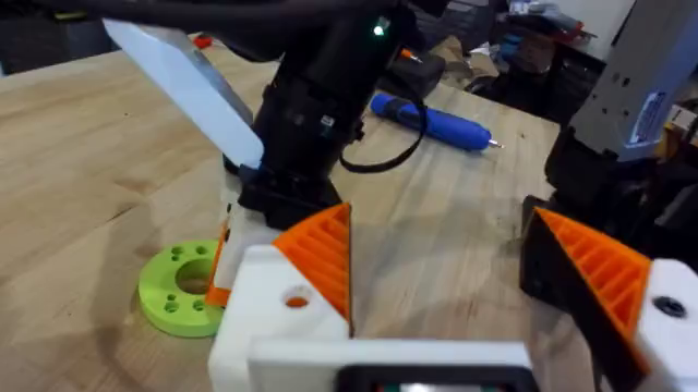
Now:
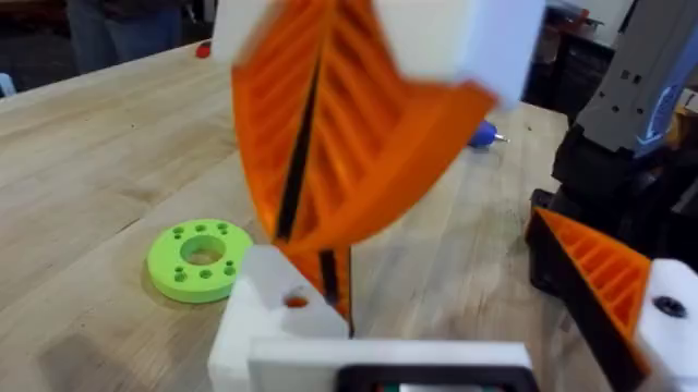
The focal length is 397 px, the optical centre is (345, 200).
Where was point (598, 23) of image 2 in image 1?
[591, 36]
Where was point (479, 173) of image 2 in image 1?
[472, 178]
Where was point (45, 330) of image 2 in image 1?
[29, 318]
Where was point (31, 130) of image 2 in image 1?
[20, 113]
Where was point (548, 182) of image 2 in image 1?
[539, 189]
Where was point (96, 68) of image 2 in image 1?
[88, 54]
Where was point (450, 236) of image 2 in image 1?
[443, 239]
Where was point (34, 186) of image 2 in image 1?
[22, 171]
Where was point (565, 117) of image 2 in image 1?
[557, 125]
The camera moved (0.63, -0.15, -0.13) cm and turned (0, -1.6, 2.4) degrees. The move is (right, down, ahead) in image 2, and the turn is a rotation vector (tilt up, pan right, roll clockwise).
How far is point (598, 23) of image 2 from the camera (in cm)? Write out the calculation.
Match in image 1: (591, 36)
Lens distortion: small
With the camera's turn undone = (591, 36) rotated by (0, 1.6, -2.4) degrees = (599, 23)
Shift in x = 599 - 598 = 1 px, too small to triangulate
Depth ≈ 183.9 cm
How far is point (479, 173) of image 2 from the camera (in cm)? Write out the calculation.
Match in image 1: (472, 178)
Lens distortion: small
With the camera's turn undone = (472, 178) rotated by (0, 1.6, -2.4) degrees = (483, 172)
Shift in x = 483 - 479 = 4 px, too small to triangulate
Depth ≈ 59.7 cm
